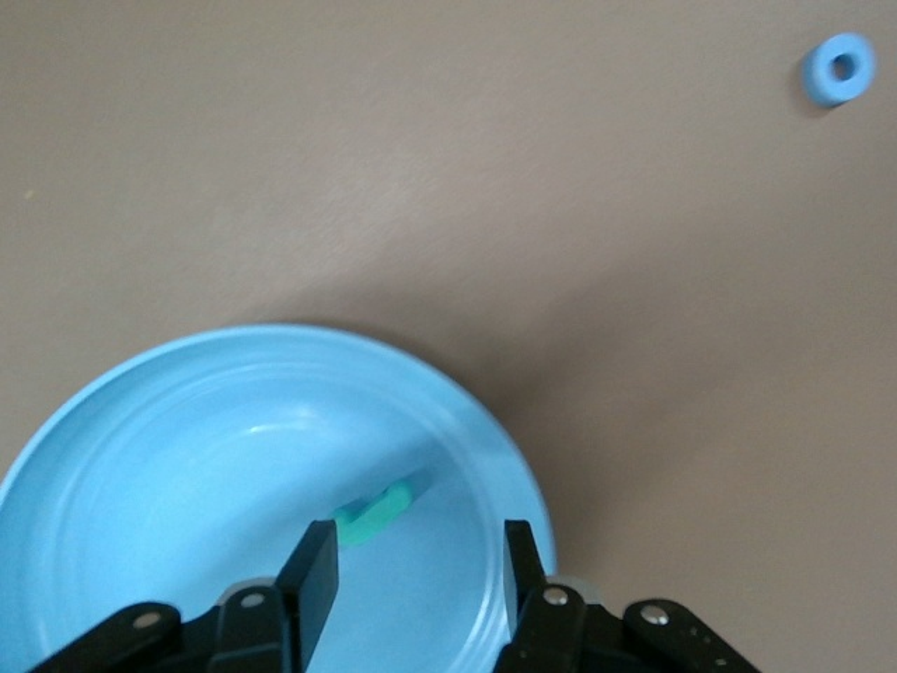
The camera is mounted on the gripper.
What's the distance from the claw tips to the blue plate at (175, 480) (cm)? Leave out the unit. 9.9
